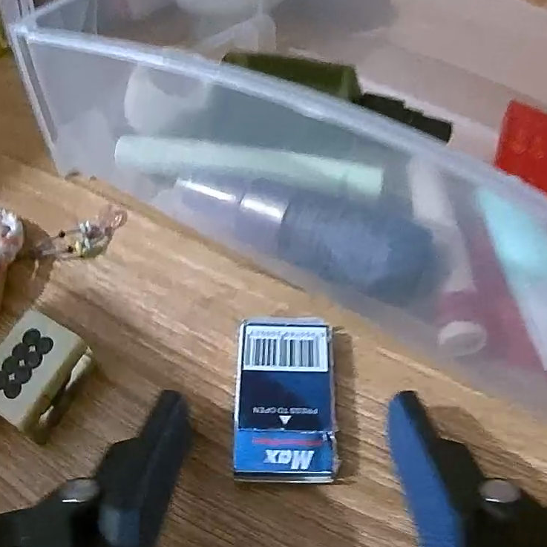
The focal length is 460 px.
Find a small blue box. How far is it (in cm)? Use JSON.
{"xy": [286, 401], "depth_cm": 12.5}
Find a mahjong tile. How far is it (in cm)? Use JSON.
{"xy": [31, 364], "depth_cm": 11.9}
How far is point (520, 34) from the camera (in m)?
0.17
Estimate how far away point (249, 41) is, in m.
0.24
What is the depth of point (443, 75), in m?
0.22
